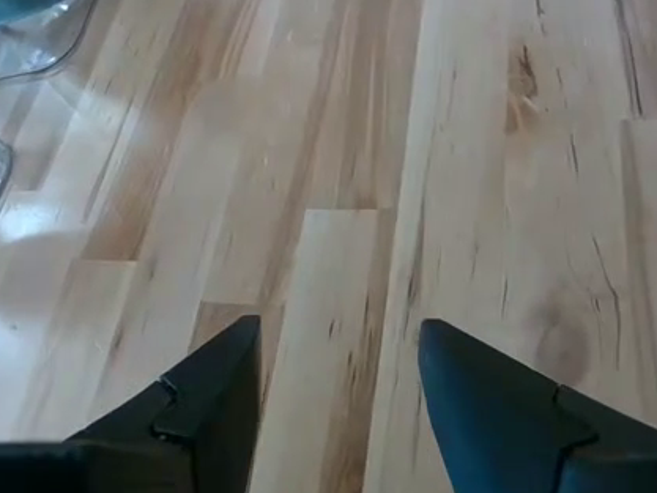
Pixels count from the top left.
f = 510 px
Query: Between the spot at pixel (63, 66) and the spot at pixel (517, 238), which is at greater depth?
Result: the spot at pixel (63, 66)
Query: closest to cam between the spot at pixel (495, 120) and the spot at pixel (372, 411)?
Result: the spot at pixel (372, 411)
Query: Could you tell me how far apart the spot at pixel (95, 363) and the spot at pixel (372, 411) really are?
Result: 14.1 centimetres
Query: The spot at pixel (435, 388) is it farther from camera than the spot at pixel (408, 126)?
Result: no
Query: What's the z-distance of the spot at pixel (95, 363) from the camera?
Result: 24.6 centimetres
